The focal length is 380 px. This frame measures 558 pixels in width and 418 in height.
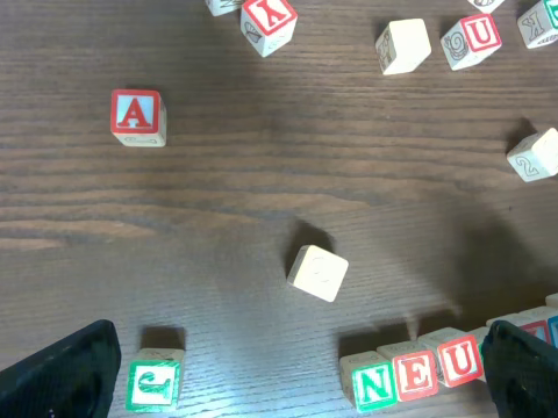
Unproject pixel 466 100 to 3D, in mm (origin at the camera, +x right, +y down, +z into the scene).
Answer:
(163, -94, 318)

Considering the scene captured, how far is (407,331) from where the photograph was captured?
28.8cm

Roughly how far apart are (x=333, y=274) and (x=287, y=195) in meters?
0.071

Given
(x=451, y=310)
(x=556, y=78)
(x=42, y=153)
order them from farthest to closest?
(x=556, y=78)
(x=451, y=310)
(x=42, y=153)

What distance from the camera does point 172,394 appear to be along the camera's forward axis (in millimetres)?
236

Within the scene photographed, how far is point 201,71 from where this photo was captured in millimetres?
292

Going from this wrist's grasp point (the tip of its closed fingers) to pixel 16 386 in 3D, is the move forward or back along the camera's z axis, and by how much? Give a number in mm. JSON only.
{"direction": "back", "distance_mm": 27}

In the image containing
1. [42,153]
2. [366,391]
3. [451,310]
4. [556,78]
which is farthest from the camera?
[556,78]

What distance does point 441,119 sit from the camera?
0.313m

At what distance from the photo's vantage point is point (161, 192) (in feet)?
0.911

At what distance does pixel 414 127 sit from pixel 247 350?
220 mm

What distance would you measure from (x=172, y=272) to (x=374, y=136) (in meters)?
0.188

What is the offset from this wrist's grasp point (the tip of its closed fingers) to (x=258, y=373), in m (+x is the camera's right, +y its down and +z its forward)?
(-0.018, 0.084, 0.176)

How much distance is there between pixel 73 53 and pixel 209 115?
107 mm

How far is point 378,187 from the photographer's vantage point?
0.299 m

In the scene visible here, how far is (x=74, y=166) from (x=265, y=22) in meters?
0.170

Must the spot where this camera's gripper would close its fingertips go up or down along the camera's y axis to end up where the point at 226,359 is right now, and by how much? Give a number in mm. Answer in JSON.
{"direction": "down", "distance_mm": 73}

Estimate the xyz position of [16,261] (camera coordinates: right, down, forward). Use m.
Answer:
(-0.176, 0.036, 0.260)

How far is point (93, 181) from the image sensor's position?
27.2cm

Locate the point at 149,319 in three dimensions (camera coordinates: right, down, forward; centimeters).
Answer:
(-9.0, 7.7, 26.6)

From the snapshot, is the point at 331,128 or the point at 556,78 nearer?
the point at 331,128

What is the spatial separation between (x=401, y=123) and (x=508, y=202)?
115 mm

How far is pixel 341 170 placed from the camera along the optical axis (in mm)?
297

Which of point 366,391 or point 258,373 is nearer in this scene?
point 366,391

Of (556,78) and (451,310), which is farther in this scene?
(556,78)

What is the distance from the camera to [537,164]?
0.960ft

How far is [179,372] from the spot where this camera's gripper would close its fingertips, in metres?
0.179
